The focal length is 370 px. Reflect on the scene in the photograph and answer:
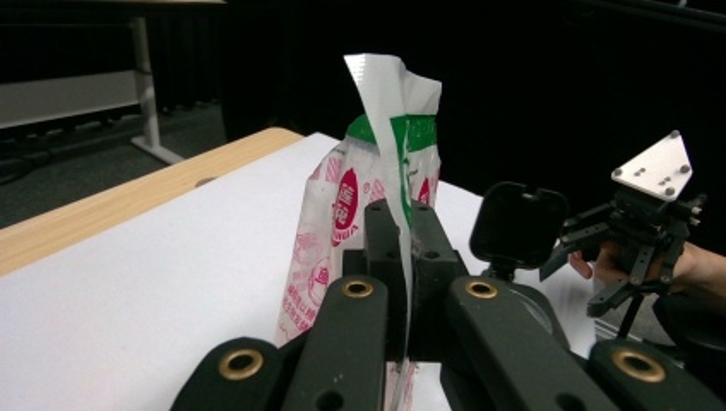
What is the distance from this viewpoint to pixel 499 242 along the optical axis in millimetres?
322

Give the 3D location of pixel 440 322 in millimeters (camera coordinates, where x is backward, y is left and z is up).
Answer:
(-81, -17, -25)

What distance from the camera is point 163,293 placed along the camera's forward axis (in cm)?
34.4

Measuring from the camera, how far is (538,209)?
31.1 cm

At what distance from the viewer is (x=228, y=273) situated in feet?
1.25

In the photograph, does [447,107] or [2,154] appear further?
[2,154]

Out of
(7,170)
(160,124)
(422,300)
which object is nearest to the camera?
(422,300)

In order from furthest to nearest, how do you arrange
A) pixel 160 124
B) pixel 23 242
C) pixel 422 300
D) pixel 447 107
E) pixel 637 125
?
1. pixel 160 124
2. pixel 447 107
3. pixel 637 125
4. pixel 23 242
5. pixel 422 300

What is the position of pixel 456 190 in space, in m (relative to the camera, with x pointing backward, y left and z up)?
(-0.620, -0.155, 0.025)

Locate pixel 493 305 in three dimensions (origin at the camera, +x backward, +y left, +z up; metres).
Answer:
(-0.067, -0.024, -0.018)

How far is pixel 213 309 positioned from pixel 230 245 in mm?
89

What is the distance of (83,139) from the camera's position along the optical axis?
176.5 centimetres

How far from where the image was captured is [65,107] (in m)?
1.43

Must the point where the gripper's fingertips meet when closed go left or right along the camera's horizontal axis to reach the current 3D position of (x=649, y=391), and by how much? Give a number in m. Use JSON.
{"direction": "right", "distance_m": 0.030}

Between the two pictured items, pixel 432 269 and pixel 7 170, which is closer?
pixel 432 269

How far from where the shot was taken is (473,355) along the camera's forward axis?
0.203 feet

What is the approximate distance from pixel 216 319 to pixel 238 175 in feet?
0.83

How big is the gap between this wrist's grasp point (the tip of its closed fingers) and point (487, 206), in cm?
22.1

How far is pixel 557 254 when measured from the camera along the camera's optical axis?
37.7 centimetres

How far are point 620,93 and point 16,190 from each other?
6.786ft

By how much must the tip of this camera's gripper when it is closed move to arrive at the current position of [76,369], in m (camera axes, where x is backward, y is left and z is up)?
(-0.161, 0.223, -0.114)

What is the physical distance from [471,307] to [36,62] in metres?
1.78

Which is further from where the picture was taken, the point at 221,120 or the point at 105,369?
the point at 221,120

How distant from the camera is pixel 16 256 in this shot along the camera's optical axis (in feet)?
1.20

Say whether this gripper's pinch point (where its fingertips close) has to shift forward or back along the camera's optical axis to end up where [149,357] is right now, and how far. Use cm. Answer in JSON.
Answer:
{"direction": "forward", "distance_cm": 17.9}

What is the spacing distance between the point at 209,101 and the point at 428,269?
104.17 inches

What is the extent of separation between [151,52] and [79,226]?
1957 millimetres
